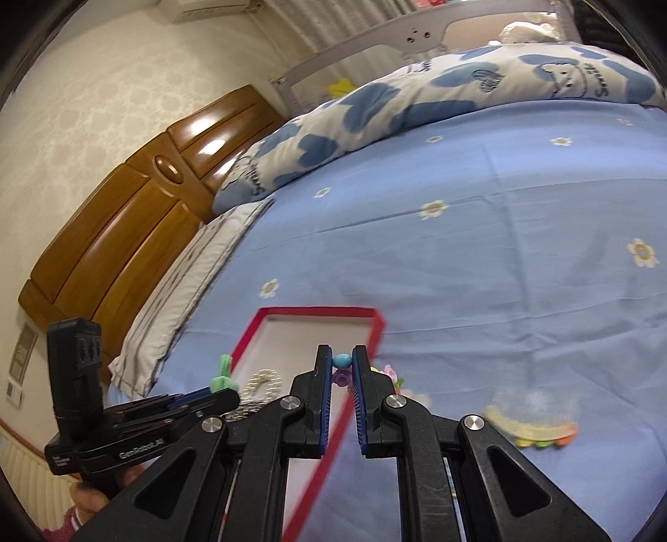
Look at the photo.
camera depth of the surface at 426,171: 454 millimeters
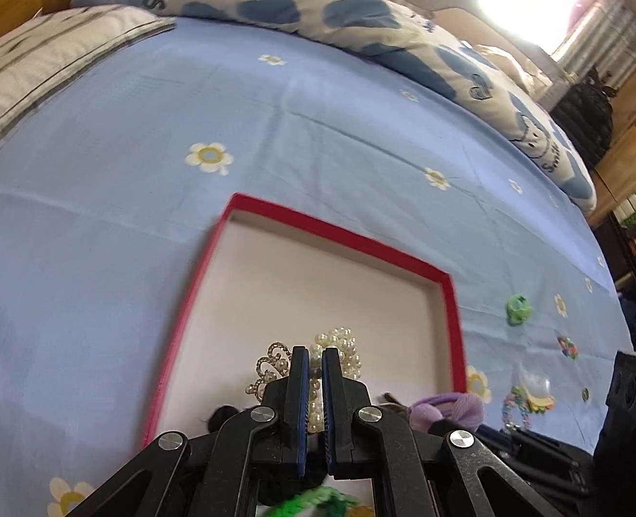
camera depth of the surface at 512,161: 689 millimeters
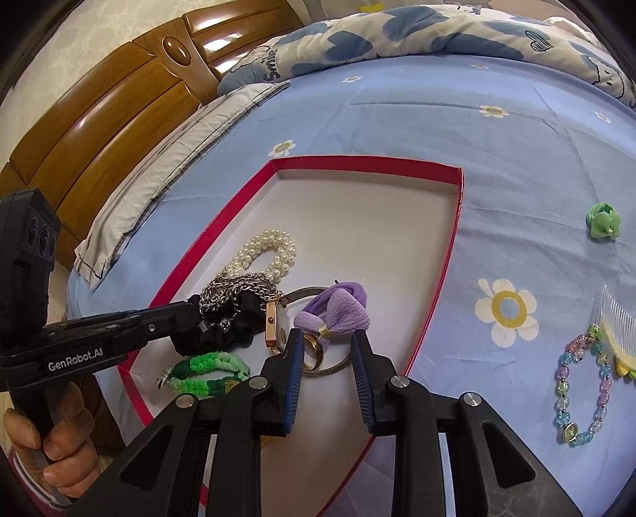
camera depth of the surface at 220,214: 230 millimeters
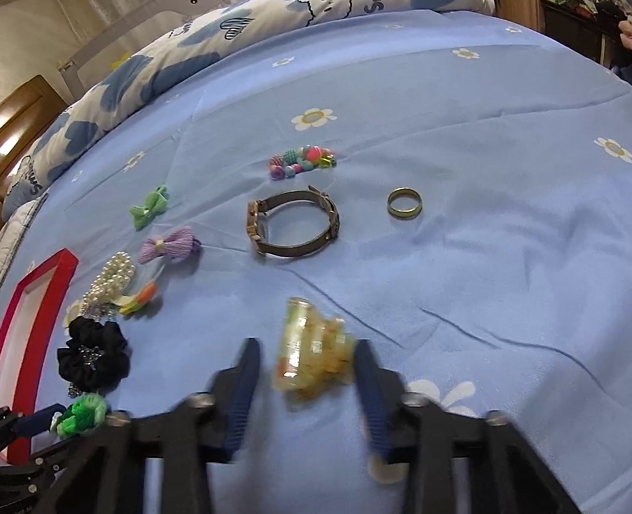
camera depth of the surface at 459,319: 119 millimeters
